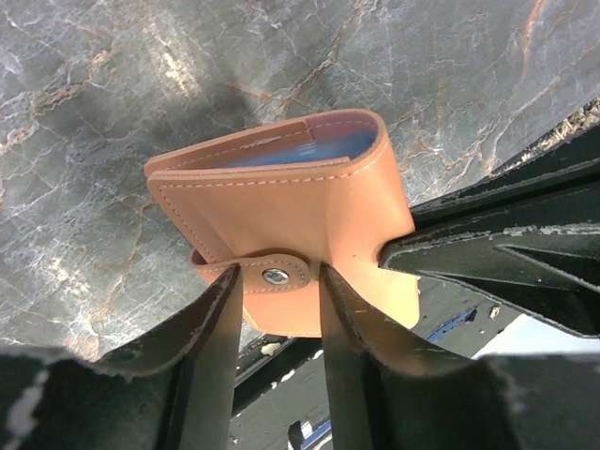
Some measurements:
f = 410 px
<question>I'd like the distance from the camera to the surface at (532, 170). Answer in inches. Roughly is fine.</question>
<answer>It's 5 inches away.</answer>
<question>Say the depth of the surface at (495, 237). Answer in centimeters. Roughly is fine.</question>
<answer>Estimated at 12 centimeters.</answer>
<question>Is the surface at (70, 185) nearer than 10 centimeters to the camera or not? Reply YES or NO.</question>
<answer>NO</answer>
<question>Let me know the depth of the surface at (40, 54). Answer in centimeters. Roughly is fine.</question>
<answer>Estimated at 12 centimeters.</answer>
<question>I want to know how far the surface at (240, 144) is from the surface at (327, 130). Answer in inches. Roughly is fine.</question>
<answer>I get 1 inch.</answer>
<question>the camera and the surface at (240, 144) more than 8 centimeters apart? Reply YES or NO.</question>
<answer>YES</answer>
